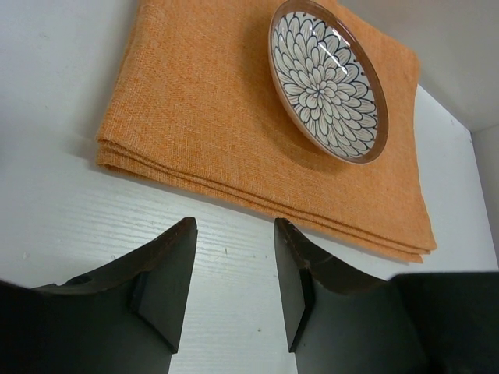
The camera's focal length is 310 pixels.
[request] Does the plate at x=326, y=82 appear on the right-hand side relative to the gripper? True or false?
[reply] true
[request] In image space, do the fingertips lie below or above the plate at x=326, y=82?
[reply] below
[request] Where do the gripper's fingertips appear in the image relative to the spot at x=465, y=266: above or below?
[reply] above
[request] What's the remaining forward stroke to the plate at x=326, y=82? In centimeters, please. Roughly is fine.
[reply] 27
